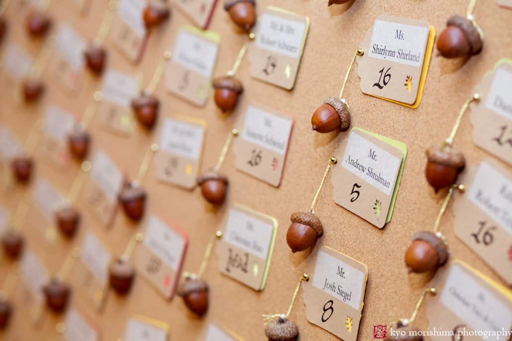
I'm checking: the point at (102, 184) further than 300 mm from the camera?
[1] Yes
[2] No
[1]
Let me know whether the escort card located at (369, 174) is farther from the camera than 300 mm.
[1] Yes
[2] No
[1]
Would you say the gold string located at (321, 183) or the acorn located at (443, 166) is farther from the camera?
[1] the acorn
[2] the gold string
[2]
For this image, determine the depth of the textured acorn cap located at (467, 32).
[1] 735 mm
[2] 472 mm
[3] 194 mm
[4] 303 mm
[2]
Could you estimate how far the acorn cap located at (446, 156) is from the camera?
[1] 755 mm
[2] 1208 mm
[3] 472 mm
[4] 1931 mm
[3]
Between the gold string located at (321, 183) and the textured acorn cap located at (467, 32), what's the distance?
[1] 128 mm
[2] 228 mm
[1]
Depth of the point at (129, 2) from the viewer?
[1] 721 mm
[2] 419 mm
[1]
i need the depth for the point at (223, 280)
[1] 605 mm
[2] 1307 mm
[1]
